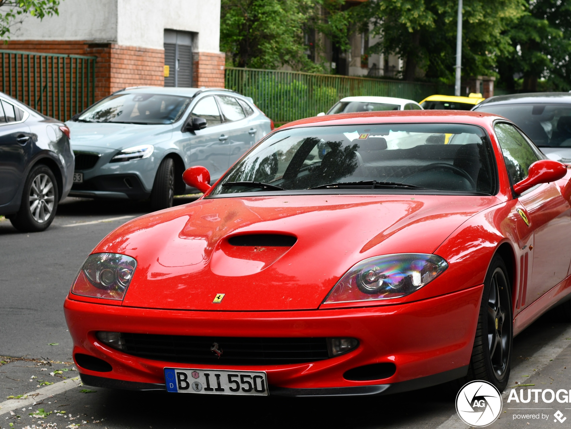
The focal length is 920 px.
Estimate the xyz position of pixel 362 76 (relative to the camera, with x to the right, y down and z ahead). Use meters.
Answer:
(3.07, -5.50, 36.84)

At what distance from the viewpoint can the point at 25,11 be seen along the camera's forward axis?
15286 mm

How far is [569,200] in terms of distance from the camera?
586 cm

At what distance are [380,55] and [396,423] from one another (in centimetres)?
4384

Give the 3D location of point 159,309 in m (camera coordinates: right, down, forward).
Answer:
(-0.52, 0.40, 3.83)

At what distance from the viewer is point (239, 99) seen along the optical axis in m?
14.6

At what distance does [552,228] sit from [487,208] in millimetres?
1014

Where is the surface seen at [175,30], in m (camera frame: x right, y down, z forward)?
(-2.55, -4.25, 21.35)

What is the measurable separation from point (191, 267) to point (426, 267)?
39.7 inches

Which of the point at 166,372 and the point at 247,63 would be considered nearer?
the point at 166,372

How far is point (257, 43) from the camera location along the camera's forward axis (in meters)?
30.3

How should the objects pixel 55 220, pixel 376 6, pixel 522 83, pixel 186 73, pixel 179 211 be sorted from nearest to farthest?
pixel 179 211 → pixel 55 220 → pixel 186 73 → pixel 376 6 → pixel 522 83

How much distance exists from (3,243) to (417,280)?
658 cm

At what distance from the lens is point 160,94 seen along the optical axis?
1335cm

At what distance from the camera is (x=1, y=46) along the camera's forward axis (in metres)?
20.9

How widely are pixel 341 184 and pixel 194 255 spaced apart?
3.67ft

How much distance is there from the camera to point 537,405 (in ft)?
14.1

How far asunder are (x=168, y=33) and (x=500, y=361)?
1780 centimetres

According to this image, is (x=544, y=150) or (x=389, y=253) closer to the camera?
(x=389, y=253)

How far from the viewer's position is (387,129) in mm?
5261

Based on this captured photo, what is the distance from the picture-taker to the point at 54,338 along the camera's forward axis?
5.67 metres

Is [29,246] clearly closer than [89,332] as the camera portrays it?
No

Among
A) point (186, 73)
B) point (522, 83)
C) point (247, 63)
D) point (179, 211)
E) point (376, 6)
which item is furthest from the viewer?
point (522, 83)
